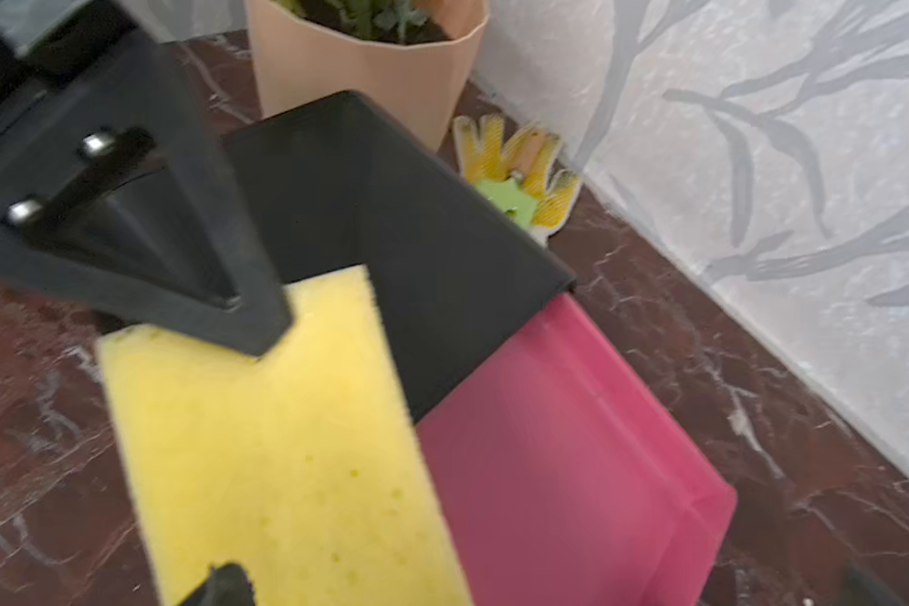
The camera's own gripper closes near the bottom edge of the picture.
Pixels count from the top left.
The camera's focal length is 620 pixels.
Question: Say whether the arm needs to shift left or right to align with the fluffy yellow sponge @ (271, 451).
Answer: From what I can see, left.

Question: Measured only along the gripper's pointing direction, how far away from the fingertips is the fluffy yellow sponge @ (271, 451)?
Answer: That'd be 5.6 centimeters.

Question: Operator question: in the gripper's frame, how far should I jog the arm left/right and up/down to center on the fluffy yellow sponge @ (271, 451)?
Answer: It's 6.8 centimeters left and 2.7 centimeters down in the gripper's frame.

